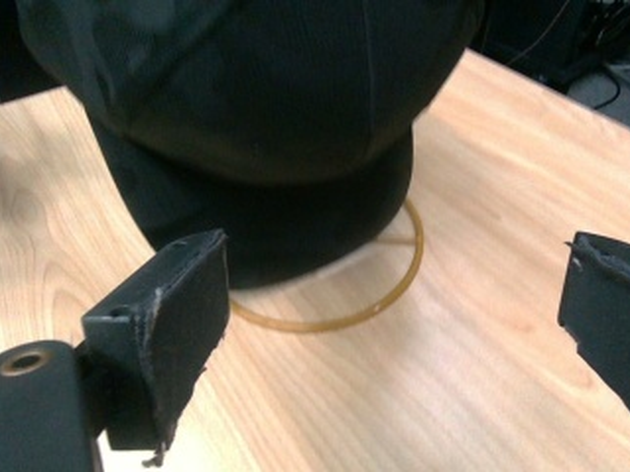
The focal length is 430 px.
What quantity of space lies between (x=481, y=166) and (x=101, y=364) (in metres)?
0.347

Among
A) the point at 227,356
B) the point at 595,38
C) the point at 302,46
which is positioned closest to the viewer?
the point at 302,46

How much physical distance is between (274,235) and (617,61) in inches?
79.17

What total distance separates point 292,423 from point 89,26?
0.647ft

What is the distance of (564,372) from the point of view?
232 millimetres

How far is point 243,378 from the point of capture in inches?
9.70

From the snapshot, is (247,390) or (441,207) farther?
(441,207)

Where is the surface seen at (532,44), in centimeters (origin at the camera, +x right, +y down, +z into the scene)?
(76.7, -67.8, 143.8)

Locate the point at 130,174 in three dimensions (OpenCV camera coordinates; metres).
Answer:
(-0.091, -0.031, 0.221)

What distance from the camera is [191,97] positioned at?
149mm

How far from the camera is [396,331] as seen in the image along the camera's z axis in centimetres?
25.8

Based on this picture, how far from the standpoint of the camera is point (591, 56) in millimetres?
1530

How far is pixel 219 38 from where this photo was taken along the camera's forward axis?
0.135 metres

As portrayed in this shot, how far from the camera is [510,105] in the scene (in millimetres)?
417

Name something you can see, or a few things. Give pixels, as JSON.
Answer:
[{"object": "cap", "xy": [260, 118]}]

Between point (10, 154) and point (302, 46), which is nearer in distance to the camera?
point (302, 46)

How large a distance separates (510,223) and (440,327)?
11.0cm

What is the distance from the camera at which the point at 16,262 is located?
316 mm
